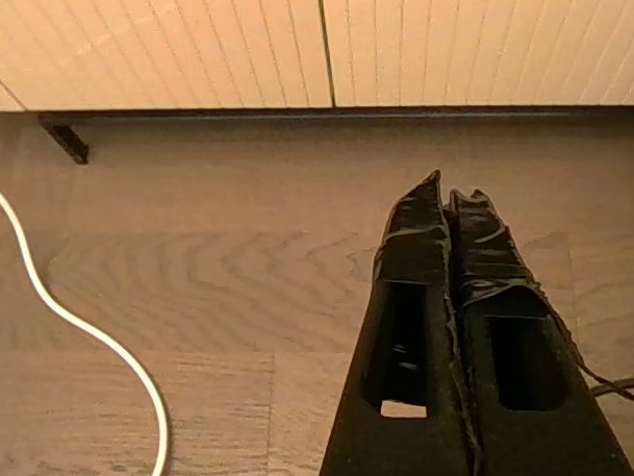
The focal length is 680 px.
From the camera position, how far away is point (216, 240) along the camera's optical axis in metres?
0.76

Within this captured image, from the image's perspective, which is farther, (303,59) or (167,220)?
(167,220)

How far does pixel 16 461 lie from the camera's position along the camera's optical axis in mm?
700

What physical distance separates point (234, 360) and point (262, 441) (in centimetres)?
8.7

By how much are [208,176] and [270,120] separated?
9.9 cm

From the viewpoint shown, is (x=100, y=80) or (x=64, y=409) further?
(x=64, y=409)

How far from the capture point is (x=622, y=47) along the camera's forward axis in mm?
549

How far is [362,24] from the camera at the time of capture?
1.760ft

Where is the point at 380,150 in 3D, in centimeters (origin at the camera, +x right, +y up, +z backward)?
(7.7, 10.2, -78.5)

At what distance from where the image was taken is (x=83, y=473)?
2.257 ft

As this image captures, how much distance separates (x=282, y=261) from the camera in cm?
74.6

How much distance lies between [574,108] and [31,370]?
628mm

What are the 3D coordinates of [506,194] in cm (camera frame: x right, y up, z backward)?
(21.7, 5.0, -75.2)

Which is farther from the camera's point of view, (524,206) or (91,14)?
(524,206)

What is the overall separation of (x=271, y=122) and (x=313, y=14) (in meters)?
0.29

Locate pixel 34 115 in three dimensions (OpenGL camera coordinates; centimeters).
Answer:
(-33.3, 14.7, -83.7)

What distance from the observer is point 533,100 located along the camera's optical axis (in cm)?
63.4

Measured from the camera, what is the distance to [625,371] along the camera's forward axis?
667 millimetres

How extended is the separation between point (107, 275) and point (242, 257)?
0.15 metres

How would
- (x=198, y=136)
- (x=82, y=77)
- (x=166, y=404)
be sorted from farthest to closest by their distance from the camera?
(x=198, y=136), (x=166, y=404), (x=82, y=77)

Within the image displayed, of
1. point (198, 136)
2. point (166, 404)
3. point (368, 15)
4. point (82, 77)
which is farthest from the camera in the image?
point (198, 136)

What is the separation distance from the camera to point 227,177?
0.79m

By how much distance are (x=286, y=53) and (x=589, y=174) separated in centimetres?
38.8
